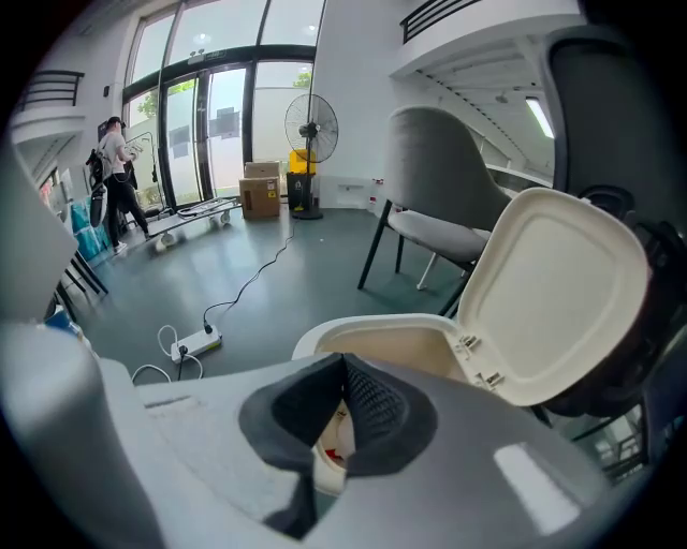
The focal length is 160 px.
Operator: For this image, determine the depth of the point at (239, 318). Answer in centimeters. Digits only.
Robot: 66.9
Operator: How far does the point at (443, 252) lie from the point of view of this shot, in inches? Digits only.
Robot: 19.5
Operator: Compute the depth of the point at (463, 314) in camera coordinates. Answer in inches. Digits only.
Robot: 8.7
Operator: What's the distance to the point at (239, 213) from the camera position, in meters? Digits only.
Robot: 2.065
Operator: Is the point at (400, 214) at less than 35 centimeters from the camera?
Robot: nope
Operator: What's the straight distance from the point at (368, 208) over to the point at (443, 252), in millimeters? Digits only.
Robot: 2426
